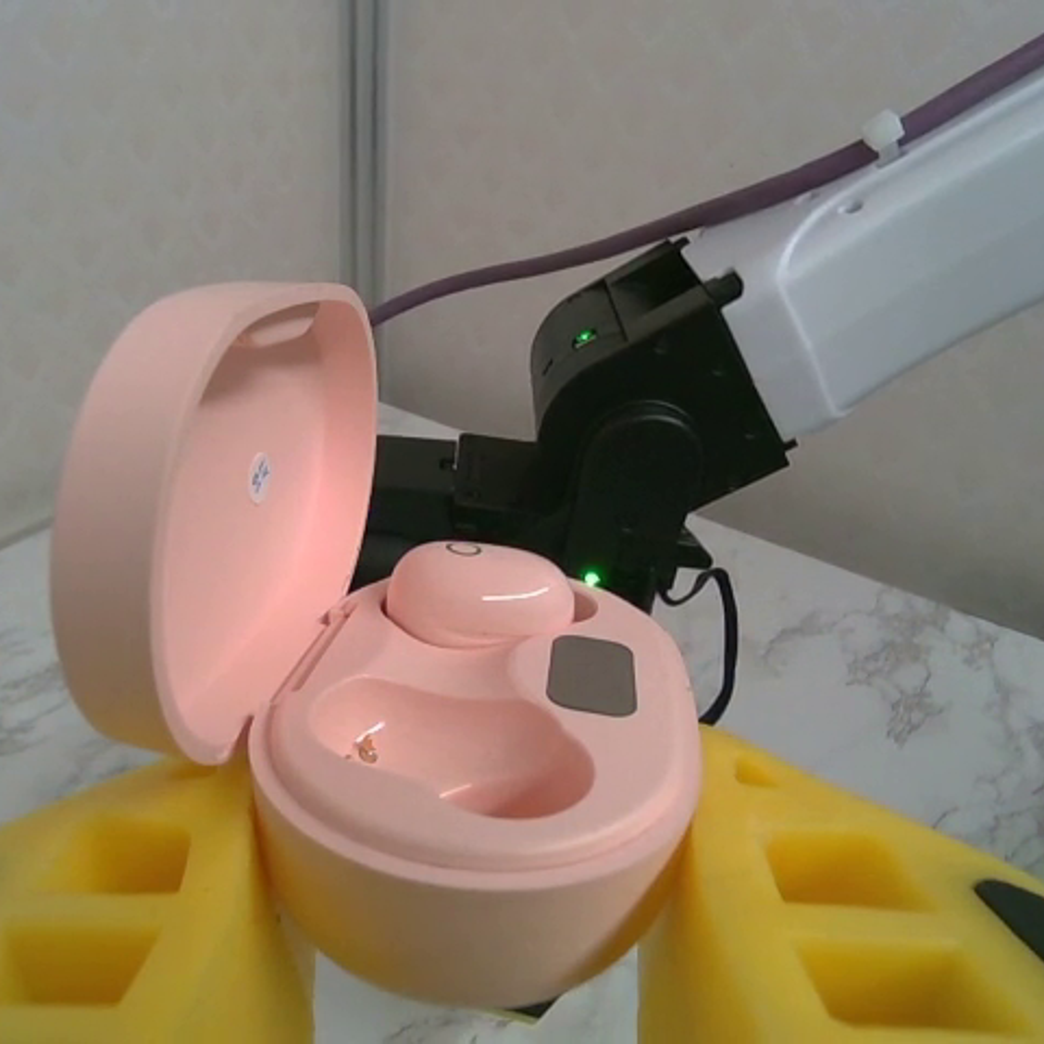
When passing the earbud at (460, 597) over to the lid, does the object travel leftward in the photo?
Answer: yes
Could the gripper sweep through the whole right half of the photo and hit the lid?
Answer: no
